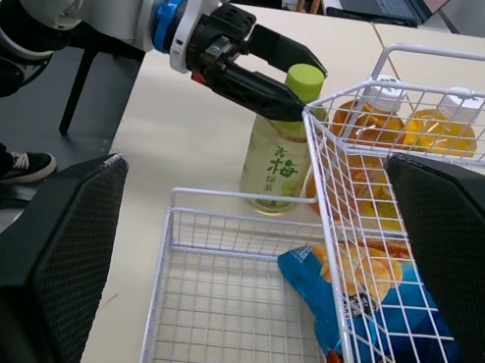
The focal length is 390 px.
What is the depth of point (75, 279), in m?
0.069
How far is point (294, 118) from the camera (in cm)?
29.2
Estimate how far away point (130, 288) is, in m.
0.324
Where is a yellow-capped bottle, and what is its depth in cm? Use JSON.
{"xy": [443, 131], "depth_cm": 32.6}
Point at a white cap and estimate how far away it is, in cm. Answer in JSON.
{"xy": [460, 107], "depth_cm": 31.3}
